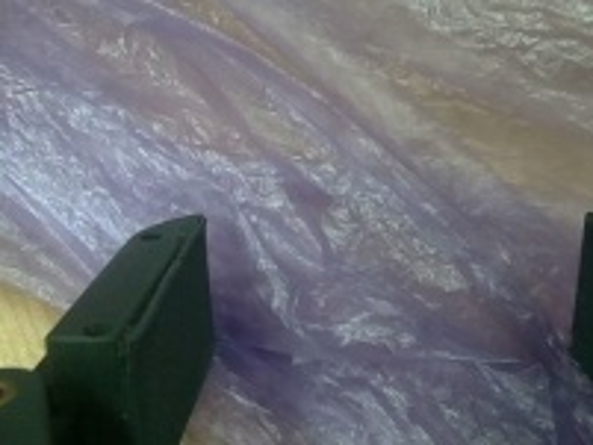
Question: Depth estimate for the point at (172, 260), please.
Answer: 85 mm, roughly.

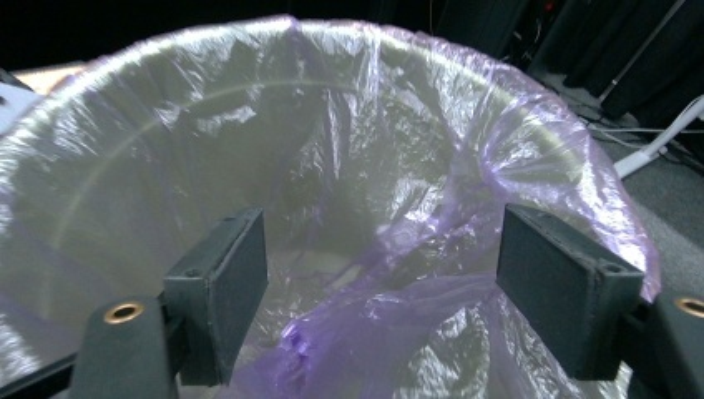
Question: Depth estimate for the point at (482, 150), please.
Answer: 170 mm, roughly.

